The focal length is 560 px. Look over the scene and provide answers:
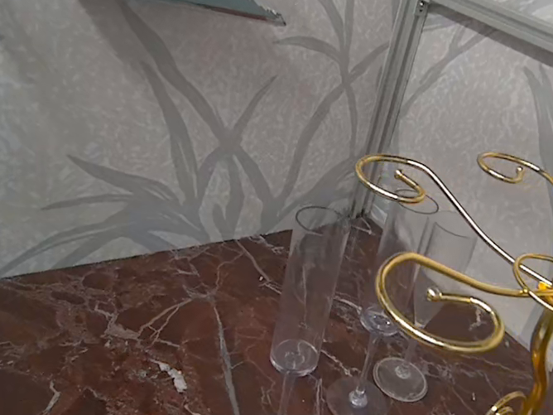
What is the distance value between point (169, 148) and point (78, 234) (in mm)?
163

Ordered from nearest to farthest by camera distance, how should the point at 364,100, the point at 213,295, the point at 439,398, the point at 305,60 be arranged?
the point at 439,398, the point at 213,295, the point at 305,60, the point at 364,100

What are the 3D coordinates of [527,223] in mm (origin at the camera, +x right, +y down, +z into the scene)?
(381, 22, 793)

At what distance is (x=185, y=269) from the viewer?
79.0 centimetres

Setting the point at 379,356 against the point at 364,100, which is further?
the point at 364,100

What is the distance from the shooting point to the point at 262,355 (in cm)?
66.8

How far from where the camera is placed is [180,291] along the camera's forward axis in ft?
2.45

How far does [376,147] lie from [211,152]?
30.9 cm

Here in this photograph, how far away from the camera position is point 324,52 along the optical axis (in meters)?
0.89

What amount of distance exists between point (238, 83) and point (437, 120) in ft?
1.10

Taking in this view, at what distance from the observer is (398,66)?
0.94 m

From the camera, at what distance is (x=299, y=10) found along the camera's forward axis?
83.2cm

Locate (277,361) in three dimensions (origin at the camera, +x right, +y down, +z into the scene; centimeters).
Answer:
(0.4, 12.8, 49.9)

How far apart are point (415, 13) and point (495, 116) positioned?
21.0 centimetres

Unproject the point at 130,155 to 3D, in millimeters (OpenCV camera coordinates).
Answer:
(-189, -65, 804)

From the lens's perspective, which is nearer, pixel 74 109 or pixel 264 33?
pixel 74 109

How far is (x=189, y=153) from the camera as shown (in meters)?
0.85

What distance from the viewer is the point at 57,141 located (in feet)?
2.45

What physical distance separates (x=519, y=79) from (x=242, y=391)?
562 millimetres

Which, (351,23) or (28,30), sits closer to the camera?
(28,30)

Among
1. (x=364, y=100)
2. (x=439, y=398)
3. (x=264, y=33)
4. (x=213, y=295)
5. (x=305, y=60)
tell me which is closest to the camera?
(x=439, y=398)

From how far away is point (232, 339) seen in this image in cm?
68.4

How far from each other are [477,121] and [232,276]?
17.33 inches
